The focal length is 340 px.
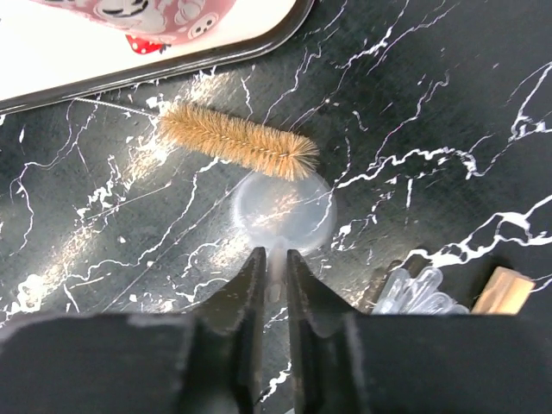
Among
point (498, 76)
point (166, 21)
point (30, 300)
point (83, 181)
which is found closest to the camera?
point (166, 21)

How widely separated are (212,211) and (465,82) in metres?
0.169

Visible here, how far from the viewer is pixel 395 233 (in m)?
0.210

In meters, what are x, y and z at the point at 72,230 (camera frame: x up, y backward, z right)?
(-0.015, -0.255, -0.158)

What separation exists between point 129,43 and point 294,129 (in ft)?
0.368

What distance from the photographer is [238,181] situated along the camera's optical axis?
0.220 metres

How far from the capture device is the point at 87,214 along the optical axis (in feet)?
0.815

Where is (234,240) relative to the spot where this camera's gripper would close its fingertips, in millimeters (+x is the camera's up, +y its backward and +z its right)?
(-1, -83, -29)

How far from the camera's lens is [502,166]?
0.189 meters

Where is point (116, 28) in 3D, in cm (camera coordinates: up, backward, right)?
(8.1, -14.7, -7.2)

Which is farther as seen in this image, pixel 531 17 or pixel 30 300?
pixel 30 300

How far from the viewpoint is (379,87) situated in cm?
18.9

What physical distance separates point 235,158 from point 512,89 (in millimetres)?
155

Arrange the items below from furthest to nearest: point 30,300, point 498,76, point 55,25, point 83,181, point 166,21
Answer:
point 30,300 → point 83,181 → point 55,25 → point 498,76 → point 166,21

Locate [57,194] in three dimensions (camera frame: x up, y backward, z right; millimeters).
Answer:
(12, -248, -165)

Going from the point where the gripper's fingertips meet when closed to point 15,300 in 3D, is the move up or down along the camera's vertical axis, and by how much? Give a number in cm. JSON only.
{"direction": "down", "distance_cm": 5.8}

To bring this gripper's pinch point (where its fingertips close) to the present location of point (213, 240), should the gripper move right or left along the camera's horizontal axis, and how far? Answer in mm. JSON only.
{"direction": "left", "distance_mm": 44}

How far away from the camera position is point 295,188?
8.42 inches

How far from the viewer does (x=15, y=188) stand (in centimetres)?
25.4

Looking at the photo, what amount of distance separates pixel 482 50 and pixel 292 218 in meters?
0.140

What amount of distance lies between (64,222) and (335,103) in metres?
0.217

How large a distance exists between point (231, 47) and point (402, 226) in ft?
0.472

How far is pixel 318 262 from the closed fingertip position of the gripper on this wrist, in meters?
0.083

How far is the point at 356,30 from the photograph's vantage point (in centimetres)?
18.3

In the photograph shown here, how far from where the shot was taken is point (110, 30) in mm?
201

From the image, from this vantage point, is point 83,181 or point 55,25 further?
point 83,181

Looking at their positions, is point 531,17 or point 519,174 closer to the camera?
point 531,17
